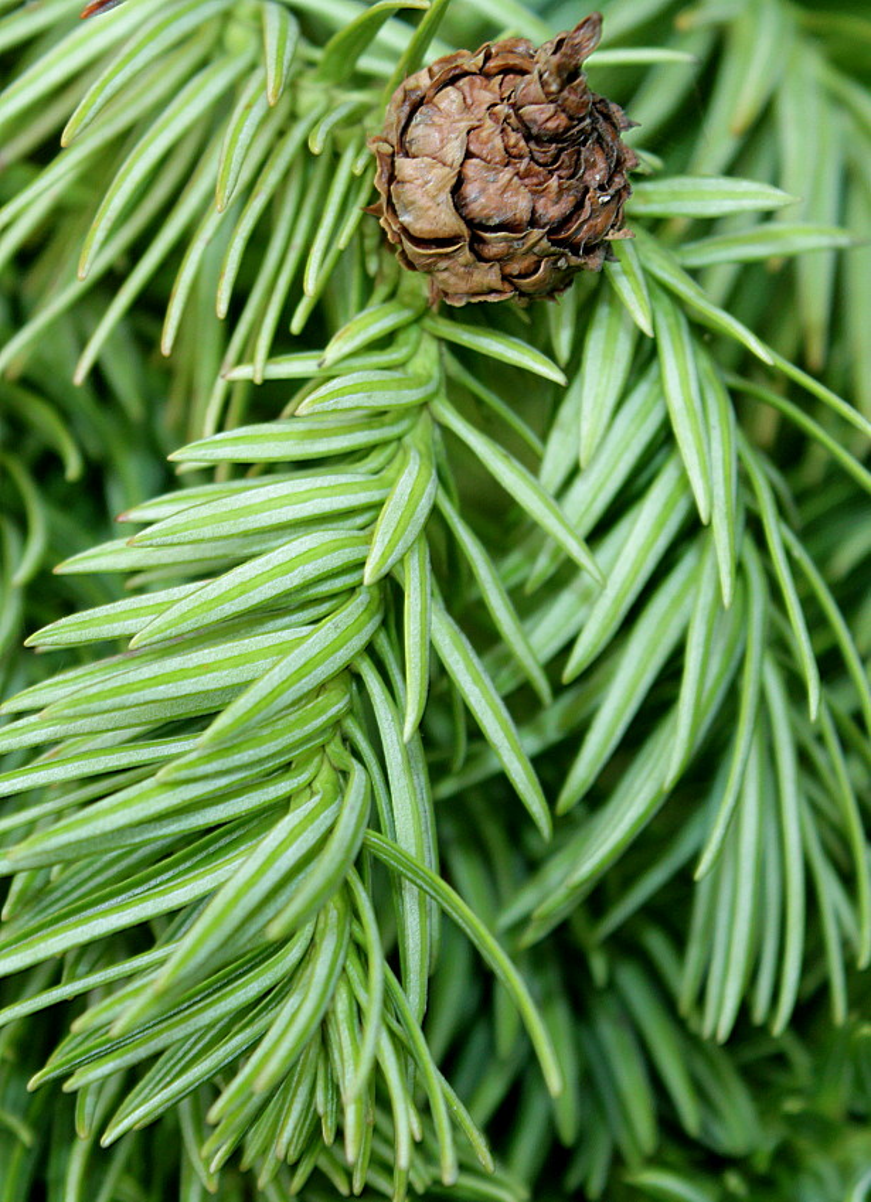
- Between the green leaf at <788, 840> and the brown seed cone at <503, 169>, which is at greater depth?
- the green leaf
- what depth is the point at <407, 797> at
Give it in cm.
- 16.7 cm
- i need the depth for the point at <278, 48>
Give it in cm.
- 17.9 cm
- Estimate how far from the lens the point at <810, 1015> is. Give it in cm.
- 23.5 cm
- What's the range from the camera to the point at <851, 58>? Give it in cm.
- 23.4 cm
- Estimate the true distance between the brown seed cone at <503, 169> and the green leaf at <788, 840>. Give it in cm.
- 8.4 cm
- Could you tell me how far apart the point at <278, 48> and the point at <407, 797> really are? Give it in cm.
- 8.1 cm
- Please determine how far apart the point at <810, 1015> and the point at <851, 58> are. Give it in cm.
- 13.5 cm
